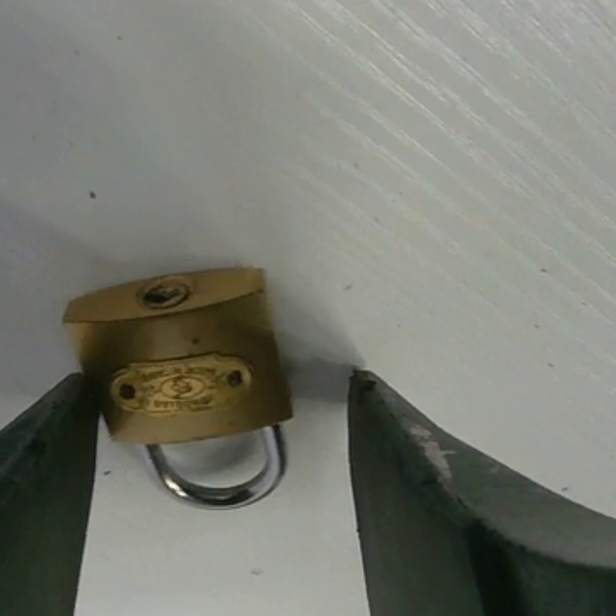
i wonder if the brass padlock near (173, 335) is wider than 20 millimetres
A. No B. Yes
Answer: B.
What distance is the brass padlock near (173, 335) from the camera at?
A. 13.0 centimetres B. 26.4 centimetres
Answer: A.
